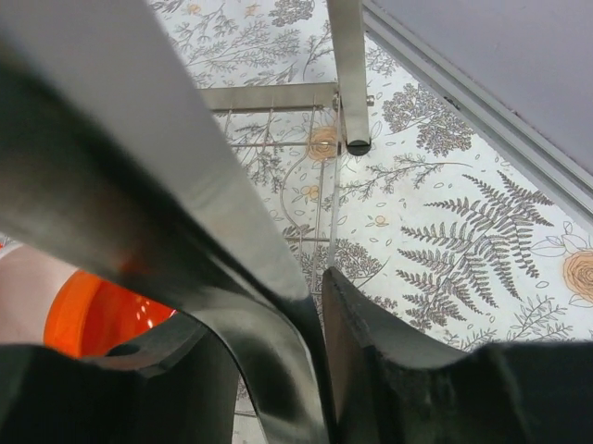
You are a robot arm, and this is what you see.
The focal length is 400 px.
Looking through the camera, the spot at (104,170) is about 2.1 in away.
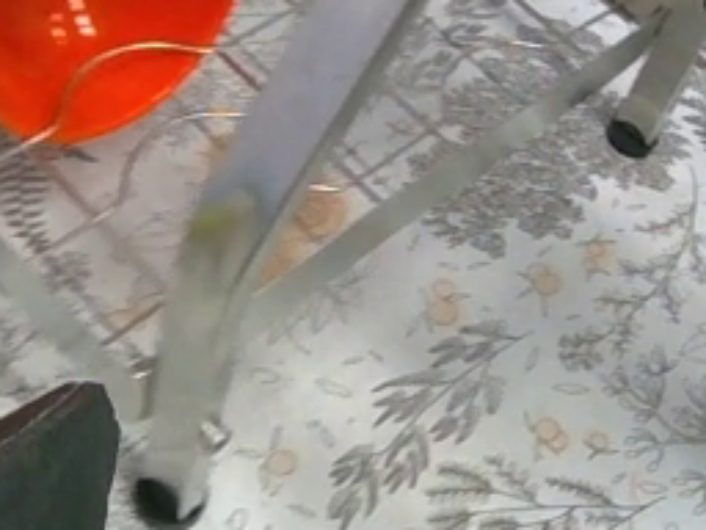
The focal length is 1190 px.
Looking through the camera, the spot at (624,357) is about 18.1 in away.
